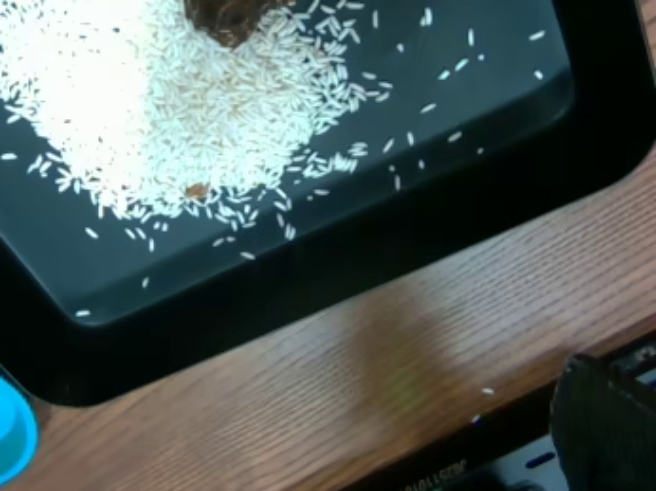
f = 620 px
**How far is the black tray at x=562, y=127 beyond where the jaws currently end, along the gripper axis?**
167 millimeters

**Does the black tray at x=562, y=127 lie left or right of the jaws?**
Right

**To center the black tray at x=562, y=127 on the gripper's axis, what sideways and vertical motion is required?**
126 millimeters right / 22 millimeters down

